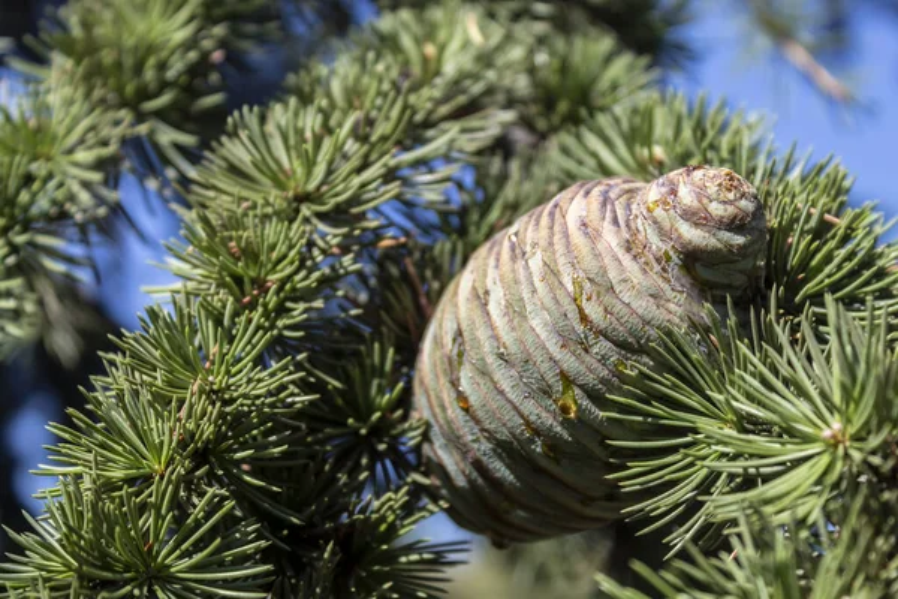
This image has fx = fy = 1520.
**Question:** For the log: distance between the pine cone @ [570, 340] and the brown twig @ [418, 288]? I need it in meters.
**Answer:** Roughly 0.06 m.

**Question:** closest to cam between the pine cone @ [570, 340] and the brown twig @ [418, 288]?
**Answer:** The pine cone.

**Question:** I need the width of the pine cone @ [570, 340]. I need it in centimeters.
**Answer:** Roughly 4 cm.

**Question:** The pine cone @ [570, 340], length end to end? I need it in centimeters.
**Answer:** Roughly 8 cm.

